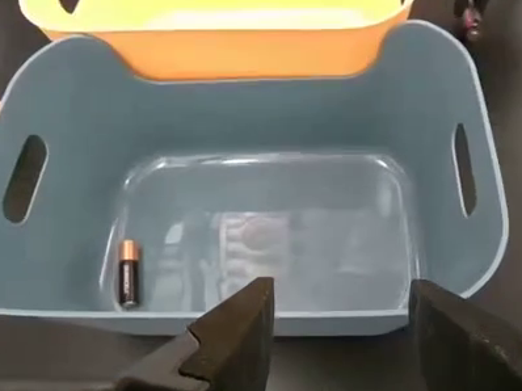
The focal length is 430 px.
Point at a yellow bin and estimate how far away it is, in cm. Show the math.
Location: (190, 32)
Edges: (45, 33), (384, 33)
Size in the image = 384 - 45 = 339 px
Actual size ≈ 22.6 cm
Distance = focal length * actual size / size in the image = 430 * 22.6 / 339 = 28.7 cm
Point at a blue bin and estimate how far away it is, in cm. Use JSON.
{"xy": [283, 179], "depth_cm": 36.0}
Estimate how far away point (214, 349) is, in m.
0.068
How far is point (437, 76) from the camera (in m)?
0.276
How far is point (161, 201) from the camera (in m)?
0.354
